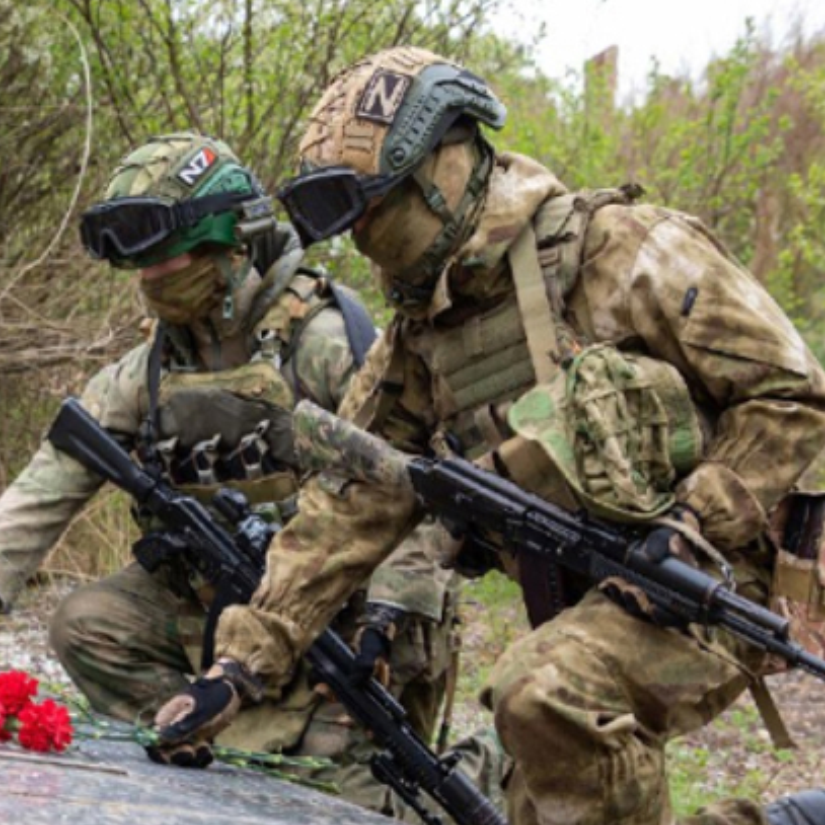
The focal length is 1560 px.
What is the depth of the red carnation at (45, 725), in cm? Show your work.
Edge pixels: (17, 727), (72, 727)
Real size ≈ 10.1 cm
Size in pixels = 72 − 17 = 55 px
Distance from the camera = focal length × real size / size in pixels = 1560 × 10.1 / 55 = 286.5 cm
